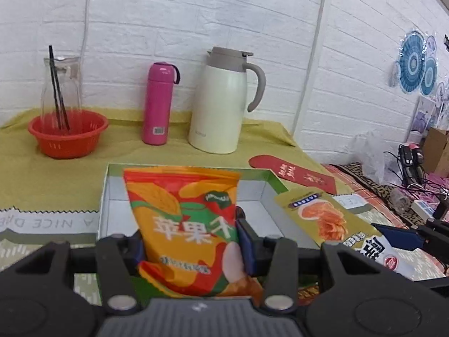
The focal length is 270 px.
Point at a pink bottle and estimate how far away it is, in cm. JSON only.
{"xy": [160, 77], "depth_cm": 59.1}
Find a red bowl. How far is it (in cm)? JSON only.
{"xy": [59, 146], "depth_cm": 48.3}
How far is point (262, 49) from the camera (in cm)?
70.7
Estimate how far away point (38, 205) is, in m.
0.366
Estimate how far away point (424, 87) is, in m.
1.034
